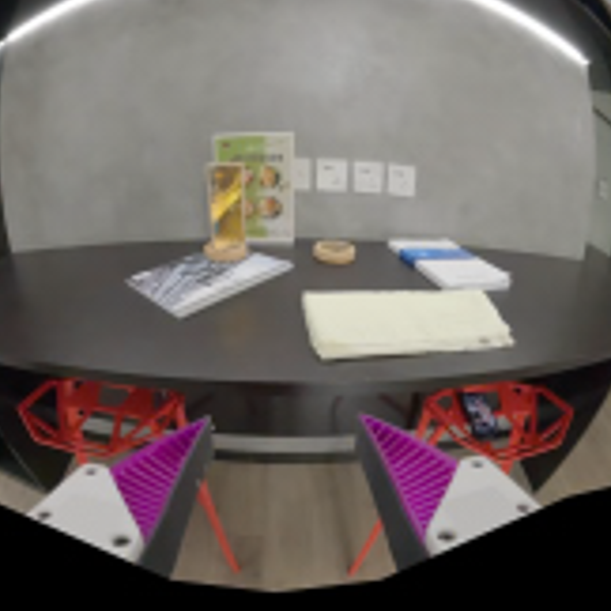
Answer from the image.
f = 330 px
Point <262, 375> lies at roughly 423 millimeters from the camera.
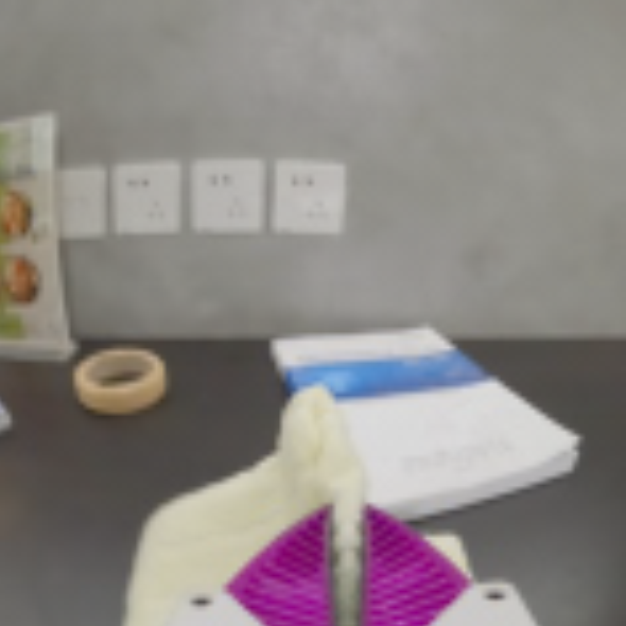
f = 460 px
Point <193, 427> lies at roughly 419 millimeters from the camera.
